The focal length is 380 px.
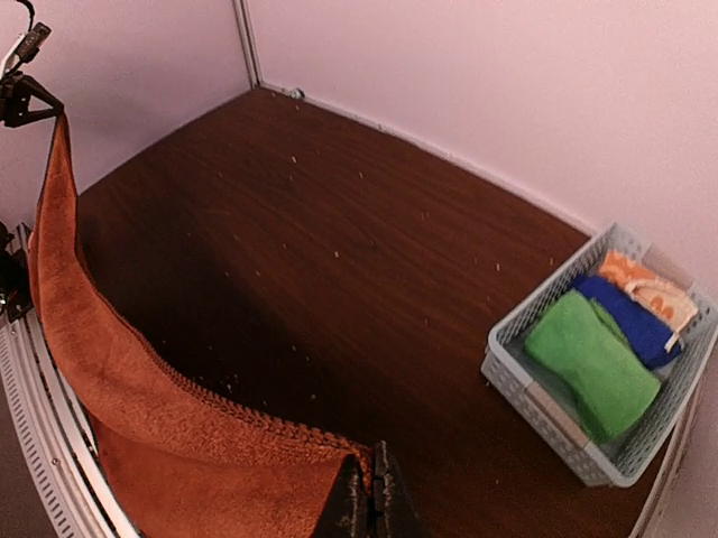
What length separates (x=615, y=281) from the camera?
405 millimetres

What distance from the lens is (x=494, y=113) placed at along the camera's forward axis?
0.568 meters

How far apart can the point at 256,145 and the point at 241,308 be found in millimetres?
393

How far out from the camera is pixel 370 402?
0.398 meters

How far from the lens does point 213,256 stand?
54.3 cm

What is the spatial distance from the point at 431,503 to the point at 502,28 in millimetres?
618

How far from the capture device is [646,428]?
31.2cm

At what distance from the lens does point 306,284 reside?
50.4cm

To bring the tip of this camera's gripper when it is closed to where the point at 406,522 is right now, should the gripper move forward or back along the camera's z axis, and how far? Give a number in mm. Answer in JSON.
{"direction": "back", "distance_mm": 32}

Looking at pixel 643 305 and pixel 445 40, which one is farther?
pixel 445 40

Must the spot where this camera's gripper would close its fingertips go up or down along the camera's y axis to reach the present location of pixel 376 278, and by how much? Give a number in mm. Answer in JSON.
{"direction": "up", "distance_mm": 39}

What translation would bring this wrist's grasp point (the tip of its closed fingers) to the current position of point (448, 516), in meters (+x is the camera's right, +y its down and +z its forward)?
(0.081, 0.193, 0.223)

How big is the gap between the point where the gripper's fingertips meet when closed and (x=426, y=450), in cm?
30.8

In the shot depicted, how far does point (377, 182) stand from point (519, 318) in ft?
1.147

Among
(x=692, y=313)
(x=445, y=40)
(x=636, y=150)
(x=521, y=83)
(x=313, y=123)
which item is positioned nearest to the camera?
(x=692, y=313)

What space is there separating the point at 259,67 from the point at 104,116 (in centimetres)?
44.3

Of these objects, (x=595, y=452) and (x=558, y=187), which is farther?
(x=558, y=187)

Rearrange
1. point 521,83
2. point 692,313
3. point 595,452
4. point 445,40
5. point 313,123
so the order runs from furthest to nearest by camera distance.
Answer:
point 313,123 → point 445,40 → point 521,83 → point 692,313 → point 595,452

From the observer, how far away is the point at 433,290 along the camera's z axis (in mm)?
486

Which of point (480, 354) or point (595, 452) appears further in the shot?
point (480, 354)

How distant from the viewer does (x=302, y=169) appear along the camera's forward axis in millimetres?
662

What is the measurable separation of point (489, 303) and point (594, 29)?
0.397m

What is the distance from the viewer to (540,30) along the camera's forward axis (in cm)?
42.3

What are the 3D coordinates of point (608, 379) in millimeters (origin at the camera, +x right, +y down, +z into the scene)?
(249, 115, 322)

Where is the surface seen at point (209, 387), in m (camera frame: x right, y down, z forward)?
(-0.186, 0.144, 0.414)

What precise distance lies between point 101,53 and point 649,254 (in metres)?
1.074

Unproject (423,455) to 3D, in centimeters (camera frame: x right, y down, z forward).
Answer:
(6.1, 19.5, 35.7)
